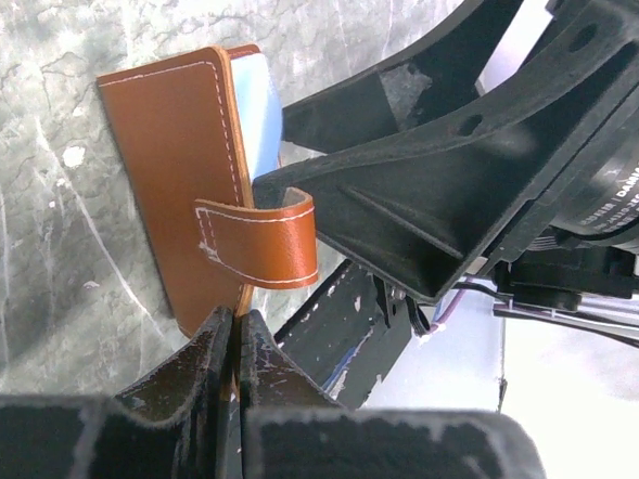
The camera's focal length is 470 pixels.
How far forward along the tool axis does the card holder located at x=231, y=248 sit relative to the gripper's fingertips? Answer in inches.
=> 0.6 in
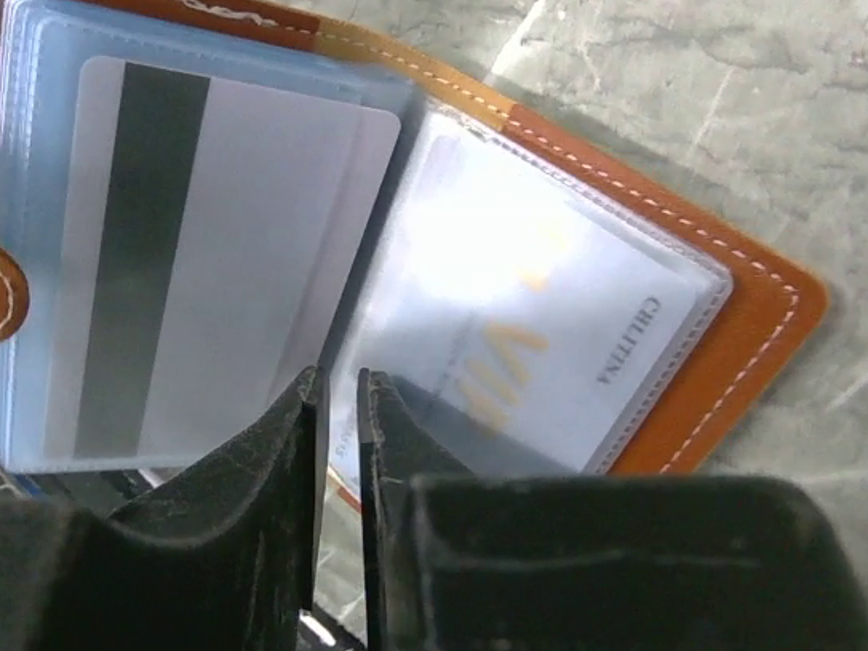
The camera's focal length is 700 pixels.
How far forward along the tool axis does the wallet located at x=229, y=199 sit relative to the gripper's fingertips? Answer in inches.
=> 0.4 in
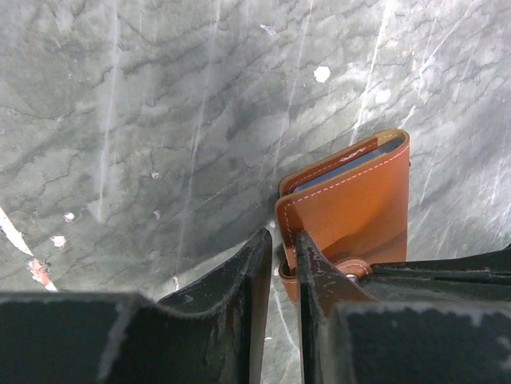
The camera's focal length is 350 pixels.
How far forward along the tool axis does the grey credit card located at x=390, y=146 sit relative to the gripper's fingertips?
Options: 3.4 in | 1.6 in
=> 1.6 in
